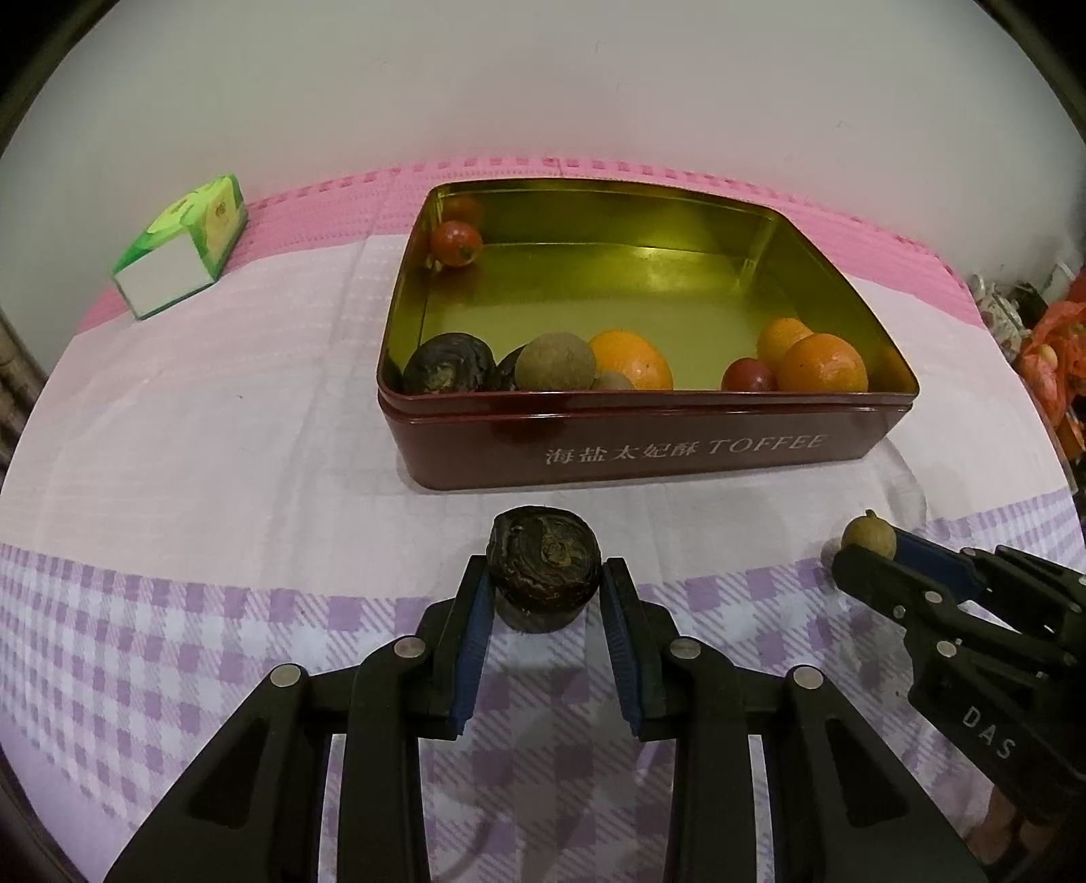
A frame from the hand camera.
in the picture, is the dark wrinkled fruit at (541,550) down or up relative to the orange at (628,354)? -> down
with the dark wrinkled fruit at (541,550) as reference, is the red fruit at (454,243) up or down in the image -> up
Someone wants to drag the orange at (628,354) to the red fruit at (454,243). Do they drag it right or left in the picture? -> left
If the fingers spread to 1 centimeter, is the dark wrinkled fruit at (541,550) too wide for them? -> Yes
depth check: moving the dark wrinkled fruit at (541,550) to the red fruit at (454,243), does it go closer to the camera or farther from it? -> farther
